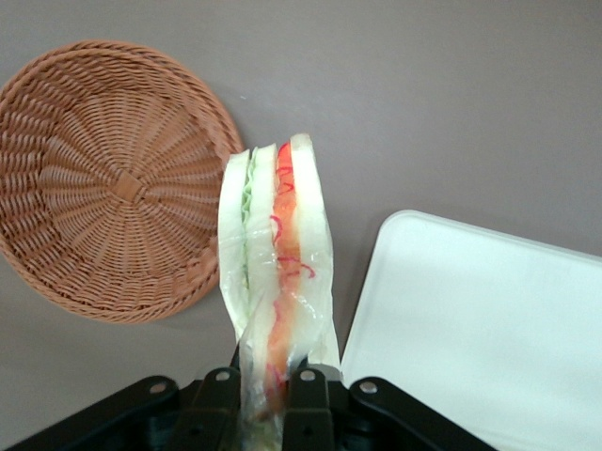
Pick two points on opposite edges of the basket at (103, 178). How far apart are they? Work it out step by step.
Real size ~ 28.9 cm
Edges: (121, 42), (121, 321)
Apparent size = 321 - 42 = 279 px
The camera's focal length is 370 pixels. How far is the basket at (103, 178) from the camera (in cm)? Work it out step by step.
Distance from the camera = focal length * real size / apparent size = 370 * 28.9 / 279 = 38.3 cm
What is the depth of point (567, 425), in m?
0.46
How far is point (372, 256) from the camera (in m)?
0.43
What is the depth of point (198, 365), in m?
0.46
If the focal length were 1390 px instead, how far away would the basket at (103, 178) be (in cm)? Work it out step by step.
Distance from the camera = focal length * real size / apparent size = 1390 * 28.9 / 279 = 144.0 cm
